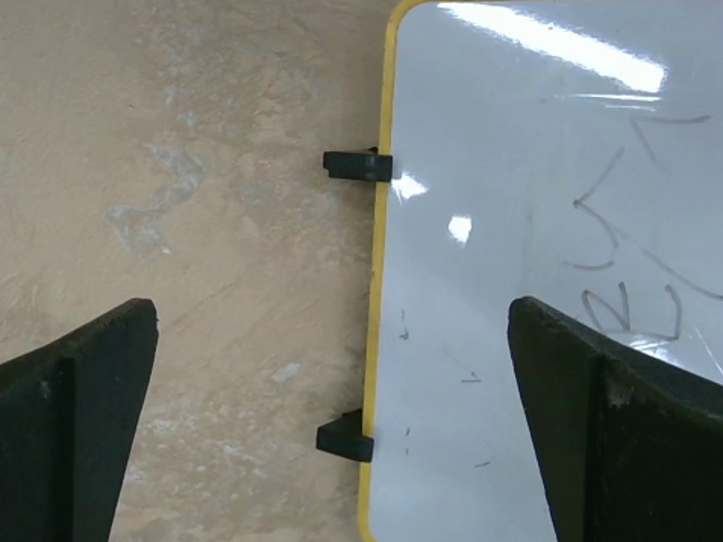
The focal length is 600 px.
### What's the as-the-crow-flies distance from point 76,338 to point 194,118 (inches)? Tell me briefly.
The distance separating point 76,338 and point 194,118 is roughly 7.9 in.

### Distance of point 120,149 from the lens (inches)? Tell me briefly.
Point 120,149 sits 11.1 in from the camera.

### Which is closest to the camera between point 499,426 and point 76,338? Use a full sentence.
Out of point 499,426 and point 76,338, closest to the camera is point 76,338.

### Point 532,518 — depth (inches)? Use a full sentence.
From the viewpoint of this photo, point 532,518 is 12.2 in away.

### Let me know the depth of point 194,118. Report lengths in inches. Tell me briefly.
Point 194,118 has a depth from the camera of 11.4 in.

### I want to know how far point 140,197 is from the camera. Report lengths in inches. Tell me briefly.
Point 140,197 has a depth from the camera of 11.4 in.

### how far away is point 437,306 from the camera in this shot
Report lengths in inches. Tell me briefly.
By my estimate, point 437,306 is 11.8 in from the camera.

